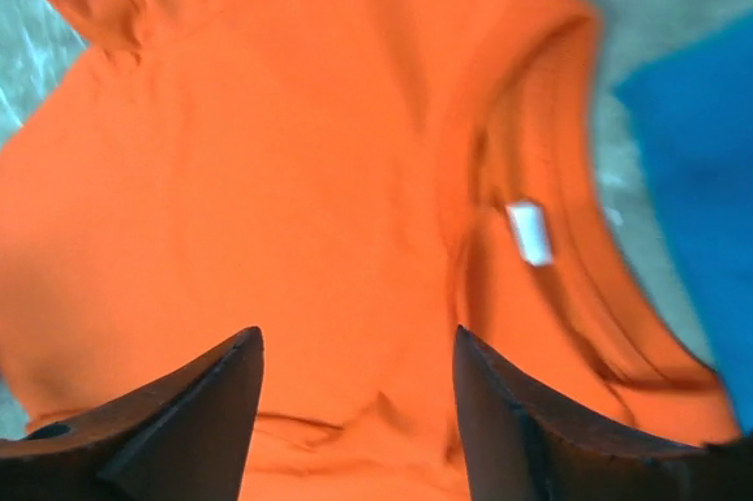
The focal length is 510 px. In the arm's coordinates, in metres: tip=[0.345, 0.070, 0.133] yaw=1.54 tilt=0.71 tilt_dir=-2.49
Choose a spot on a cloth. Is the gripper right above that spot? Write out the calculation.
Cloth: at (704, 104)
Spot straight below the gripper: (479, 245)
Offset right in the image ≈ 0.080 m
Offset up in the image ≈ 0.064 m
Image right, in the arm's axes = (cos(yaw), sin(yaw)) = (cos(1.54), sin(1.54)) = (0.031, 1.000)
Image up, in the arm's axes = (-sin(yaw), cos(yaw)) = (-1.000, 0.031)
Move = offset right × image right + offset up × image up = 0.080 × (0.031, 1.000) + 0.064 × (-1.000, 0.031) = (-0.062, 0.082) m
New position = tip + move = (0.345, 0.070) + (-0.062, 0.082) = (0.283, 0.152) m
Distance to move = √((-0.062)² + 0.082²) = 0.103 m
Lined up (within 0.02 m)? 0.103 ≥ 0.02, so no
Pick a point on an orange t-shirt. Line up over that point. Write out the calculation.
Orange t-shirt: at (292, 150)
Spot straight below the gripper: (479, 245)
Offset right in the image ≈ -0.109 m
Offset up in the image ≈ 0.039 m
Image right, in the arm's axes = (cos(yaw), sin(yaw)) = (cos(1.54), sin(1.54)) = (0.031, 1.000)
Image up, in the arm's axes = (-sin(yaw), cos(yaw)) = (-1.000, 0.031)
Move = offset right × image right + offset up × image up = -0.109 × (0.031, 1.000) + 0.039 × (-1.000, 0.031) = (-0.042, -0.108) m
New position = tip + move = (0.345, 0.070) + (-0.042, -0.108) = (0.303, -0.038) m
Distance to move = √((-0.042)² + (-0.108)²) = 0.116 m
Lined up before moving (within 0.02 m)? 0.116 ≥ 0.02, so no
